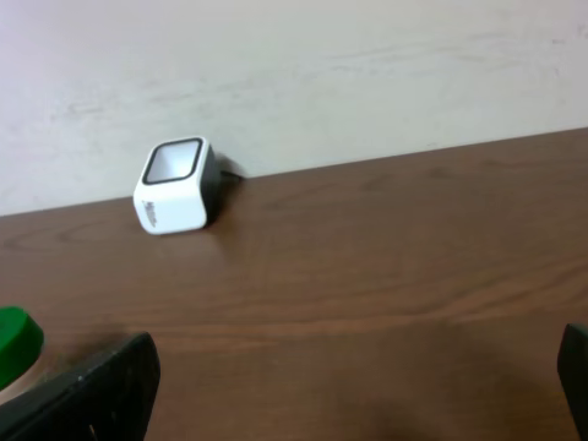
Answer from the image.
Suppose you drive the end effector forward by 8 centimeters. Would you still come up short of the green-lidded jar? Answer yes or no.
yes

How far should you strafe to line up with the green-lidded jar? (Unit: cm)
left: 21 centimeters

